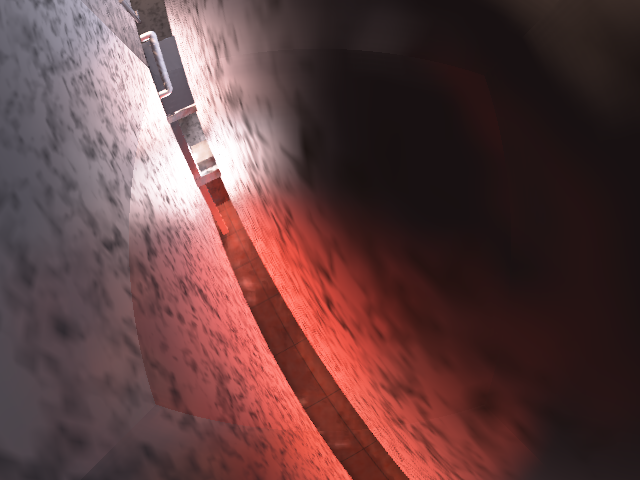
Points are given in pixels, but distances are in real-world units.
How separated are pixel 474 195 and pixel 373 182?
3.6cm

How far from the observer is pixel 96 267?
182 millimetres

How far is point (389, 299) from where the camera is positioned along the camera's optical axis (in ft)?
0.338

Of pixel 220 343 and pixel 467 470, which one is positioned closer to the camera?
pixel 467 470

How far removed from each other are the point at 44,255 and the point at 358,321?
262 mm

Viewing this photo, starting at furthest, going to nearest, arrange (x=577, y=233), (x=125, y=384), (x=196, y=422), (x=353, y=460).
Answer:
(x=353, y=460) > (x=196, y=422) > (x=125, y=384) > (x=577, y=233)

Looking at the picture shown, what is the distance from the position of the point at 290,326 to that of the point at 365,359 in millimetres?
1161

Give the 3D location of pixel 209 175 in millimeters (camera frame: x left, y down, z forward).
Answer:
(707, -413, 1412)

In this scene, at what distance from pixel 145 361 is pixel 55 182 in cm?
21.5

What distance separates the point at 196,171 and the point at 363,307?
4.987ft

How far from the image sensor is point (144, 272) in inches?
11.87

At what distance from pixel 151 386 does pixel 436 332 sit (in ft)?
0.869

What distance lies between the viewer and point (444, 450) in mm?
122

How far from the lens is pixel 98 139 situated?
25.9cm

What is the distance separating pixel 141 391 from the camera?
15.6 cm

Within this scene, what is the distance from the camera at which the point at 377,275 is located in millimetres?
103

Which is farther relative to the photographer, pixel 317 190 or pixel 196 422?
pixel 196 422

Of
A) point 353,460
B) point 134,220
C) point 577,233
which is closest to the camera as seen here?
point 577,233

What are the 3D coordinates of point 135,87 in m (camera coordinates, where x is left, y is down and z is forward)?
(0.679, -0.561, 0.587)

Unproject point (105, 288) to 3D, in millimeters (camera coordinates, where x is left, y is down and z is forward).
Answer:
(228, 52, 185)

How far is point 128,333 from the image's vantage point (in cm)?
19.0

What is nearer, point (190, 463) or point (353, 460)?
point (190, 463)

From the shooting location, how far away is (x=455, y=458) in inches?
4.26
